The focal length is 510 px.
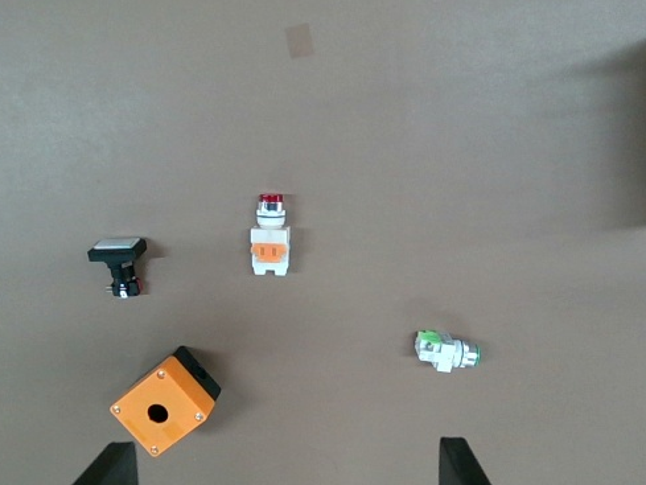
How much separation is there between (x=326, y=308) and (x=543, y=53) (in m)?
0.333

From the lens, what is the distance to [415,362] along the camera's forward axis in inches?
22.07

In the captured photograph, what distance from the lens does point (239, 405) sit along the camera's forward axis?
0.582m

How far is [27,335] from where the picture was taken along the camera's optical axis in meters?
0.579

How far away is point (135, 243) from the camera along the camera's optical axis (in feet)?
1.756

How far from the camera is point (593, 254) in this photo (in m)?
0.527

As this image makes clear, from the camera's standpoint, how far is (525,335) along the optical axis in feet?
1.796

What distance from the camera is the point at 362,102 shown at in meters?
0.511

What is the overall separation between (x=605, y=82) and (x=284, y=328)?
0.407 meters

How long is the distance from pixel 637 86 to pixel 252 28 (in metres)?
0.377

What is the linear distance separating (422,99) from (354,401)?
1.089 ft

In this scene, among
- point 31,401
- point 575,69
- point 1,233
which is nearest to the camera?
point 575,69

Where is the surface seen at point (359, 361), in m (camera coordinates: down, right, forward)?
(0.132, 0.041, 0.564)

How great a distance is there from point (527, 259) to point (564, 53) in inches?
8.02

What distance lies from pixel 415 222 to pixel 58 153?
38.0 cm

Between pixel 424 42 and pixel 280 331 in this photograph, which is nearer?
pixel 424 42

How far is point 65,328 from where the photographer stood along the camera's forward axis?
57.5cm

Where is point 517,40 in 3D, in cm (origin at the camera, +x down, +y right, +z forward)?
(-19.3, 18.6, 49.3)

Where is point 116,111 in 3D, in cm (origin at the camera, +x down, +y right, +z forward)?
(-13.4, -21.1, 52.6)

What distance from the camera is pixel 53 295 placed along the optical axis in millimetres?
568

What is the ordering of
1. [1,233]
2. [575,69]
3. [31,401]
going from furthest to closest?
[31,401]
[1,233]
[575,69]

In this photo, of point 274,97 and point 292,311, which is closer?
point 274,97

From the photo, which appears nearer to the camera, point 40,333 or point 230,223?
point 230,223
